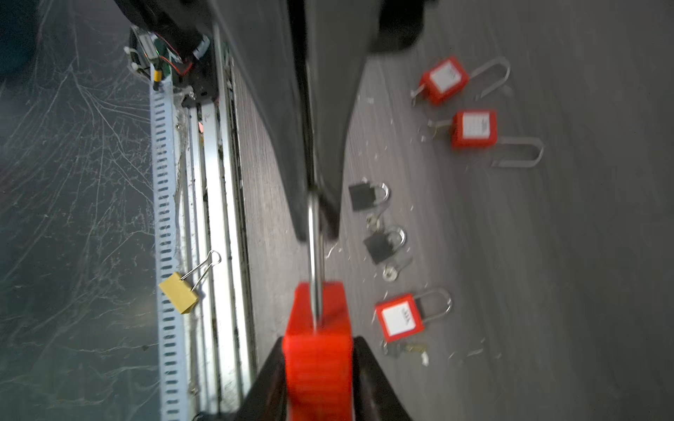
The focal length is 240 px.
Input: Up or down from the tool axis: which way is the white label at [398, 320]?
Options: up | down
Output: down
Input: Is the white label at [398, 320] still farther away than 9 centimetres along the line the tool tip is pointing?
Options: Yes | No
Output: Yes
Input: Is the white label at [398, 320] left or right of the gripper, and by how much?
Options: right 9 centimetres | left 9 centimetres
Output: right 9 centimetres
